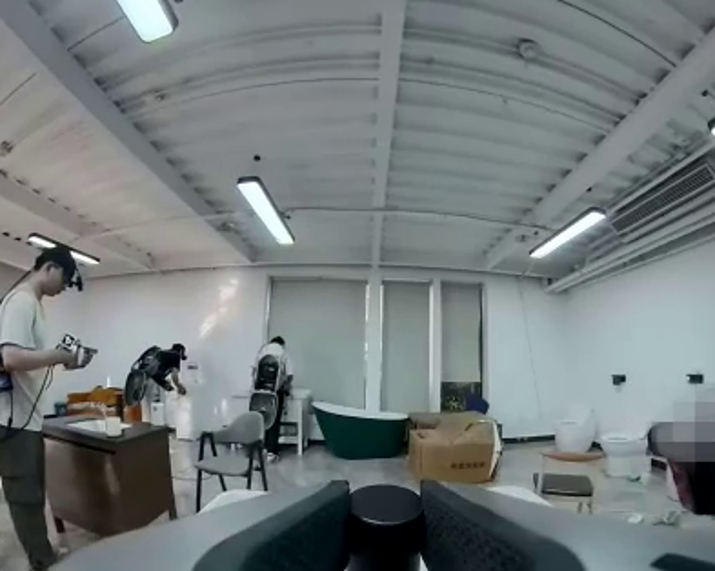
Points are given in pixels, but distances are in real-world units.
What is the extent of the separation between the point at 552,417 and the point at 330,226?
448.5 centimetres

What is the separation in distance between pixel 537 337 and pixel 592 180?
2.891 meters

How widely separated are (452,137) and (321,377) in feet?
11.458

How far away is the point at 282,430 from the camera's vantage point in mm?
3257

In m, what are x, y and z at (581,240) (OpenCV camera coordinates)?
(3.012, -0.750, 3.174)

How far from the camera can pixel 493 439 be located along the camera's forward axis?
222.7 cm

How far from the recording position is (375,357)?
4.058 metres

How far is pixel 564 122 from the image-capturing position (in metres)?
1.682

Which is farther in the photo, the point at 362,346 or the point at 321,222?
the point at 362,346

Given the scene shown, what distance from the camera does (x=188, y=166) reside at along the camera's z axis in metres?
2.448

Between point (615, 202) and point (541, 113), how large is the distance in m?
1.545

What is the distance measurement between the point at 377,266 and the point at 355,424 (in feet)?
7.816

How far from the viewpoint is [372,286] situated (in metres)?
4.412

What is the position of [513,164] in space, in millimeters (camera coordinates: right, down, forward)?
(1353, -1135, 2239)

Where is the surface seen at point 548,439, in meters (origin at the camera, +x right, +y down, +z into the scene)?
(3.089, 2.359, 3.376)

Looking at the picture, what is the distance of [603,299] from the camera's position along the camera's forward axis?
3.243 meters

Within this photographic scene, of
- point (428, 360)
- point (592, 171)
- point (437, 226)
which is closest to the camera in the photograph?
point (592, 171)

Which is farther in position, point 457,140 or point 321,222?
point 321,222

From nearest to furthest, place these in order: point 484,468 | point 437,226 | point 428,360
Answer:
point 484,468 < point 437,226 < point 428,360

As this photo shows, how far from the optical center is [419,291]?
443.1 centimetres

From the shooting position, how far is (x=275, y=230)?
119.22 inches

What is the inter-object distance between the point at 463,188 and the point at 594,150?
4.086ft
